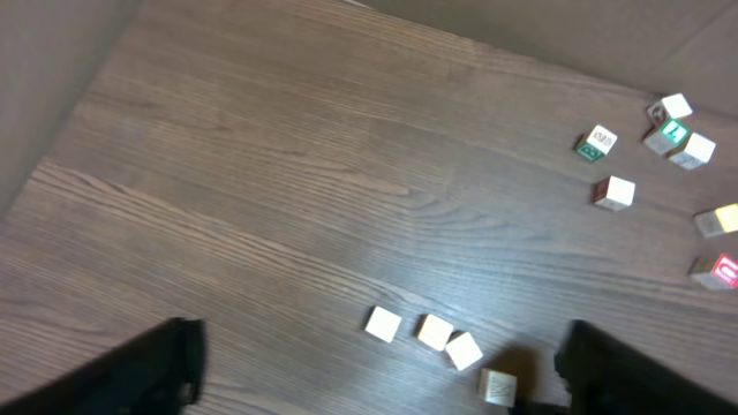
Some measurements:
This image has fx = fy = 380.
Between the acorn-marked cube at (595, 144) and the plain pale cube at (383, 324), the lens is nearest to the plain pale cube.
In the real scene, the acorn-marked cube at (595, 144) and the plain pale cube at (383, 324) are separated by 34.7 cm, point to point.
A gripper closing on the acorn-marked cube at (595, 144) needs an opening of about 3.5 cm.
